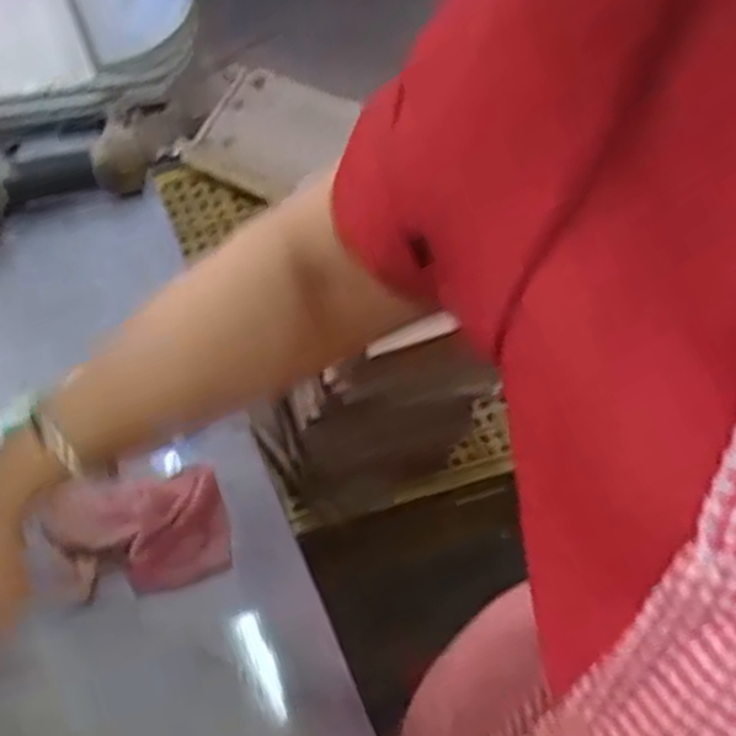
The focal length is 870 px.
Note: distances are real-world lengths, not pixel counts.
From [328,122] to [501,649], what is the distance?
94.8 centimetres

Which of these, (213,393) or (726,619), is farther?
(213,393)

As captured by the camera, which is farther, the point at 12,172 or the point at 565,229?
the point at 12,172

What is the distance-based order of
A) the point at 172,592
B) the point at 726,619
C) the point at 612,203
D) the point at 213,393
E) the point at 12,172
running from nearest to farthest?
the point at 726,619 → the point at 612,203 → the point at 213,393 → the point at 172,592 → the point at 12,172

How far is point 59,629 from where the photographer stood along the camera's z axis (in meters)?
0.575

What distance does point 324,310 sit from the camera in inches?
16.48

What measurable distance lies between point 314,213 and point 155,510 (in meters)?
0.299

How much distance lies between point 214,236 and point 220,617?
0.740 meters

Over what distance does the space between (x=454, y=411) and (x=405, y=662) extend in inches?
15.23

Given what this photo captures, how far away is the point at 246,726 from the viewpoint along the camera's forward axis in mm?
566

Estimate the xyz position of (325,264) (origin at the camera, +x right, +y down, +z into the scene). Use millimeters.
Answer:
(-23, -45, 411)

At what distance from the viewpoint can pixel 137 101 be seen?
2.700 ft

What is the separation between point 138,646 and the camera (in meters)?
0.579

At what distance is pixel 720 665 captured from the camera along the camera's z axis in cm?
20.3

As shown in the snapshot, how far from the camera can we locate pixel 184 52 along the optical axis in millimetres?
1309

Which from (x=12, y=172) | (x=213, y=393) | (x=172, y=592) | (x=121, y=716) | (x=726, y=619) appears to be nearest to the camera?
(x=726, y=619)

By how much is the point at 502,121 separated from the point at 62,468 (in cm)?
29.6

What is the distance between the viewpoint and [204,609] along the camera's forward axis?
1.996ft

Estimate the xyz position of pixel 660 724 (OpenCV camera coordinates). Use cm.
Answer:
(6.6, 8.4, 21.2)

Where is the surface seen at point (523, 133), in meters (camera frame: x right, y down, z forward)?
(0.037, -0.060, 0.260)

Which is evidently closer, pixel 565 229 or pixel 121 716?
pixel 565 229

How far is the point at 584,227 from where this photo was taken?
0.793 feet

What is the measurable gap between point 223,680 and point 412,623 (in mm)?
626
